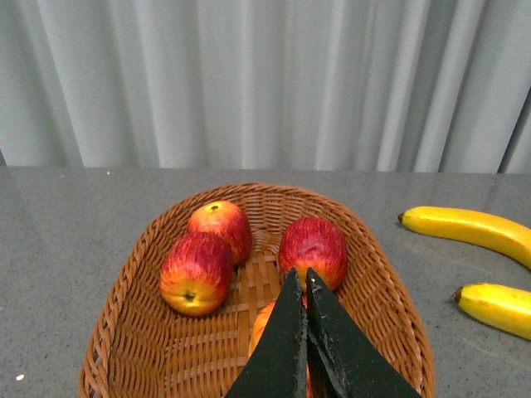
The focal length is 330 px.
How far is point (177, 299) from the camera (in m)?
0.296
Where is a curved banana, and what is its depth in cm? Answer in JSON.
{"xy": [502, 307], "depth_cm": 30.9}
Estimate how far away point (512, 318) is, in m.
0.306
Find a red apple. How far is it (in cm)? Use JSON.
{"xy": [312, 242], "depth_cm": 31.1}
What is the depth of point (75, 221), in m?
0.479
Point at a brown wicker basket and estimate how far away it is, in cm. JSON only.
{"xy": [146, 351], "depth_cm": 26.3}
